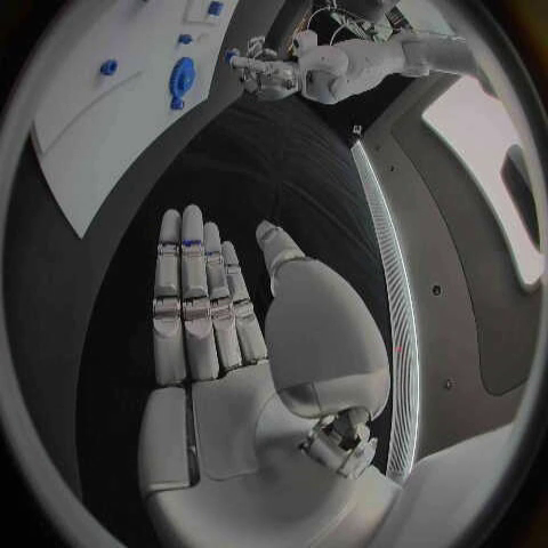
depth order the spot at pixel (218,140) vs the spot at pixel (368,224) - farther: the spot at pixel (368,224)
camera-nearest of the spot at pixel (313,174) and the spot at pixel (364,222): the spot at pixel (313,174)
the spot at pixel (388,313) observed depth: 117 centimetres
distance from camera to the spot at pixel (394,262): 126 centimetres
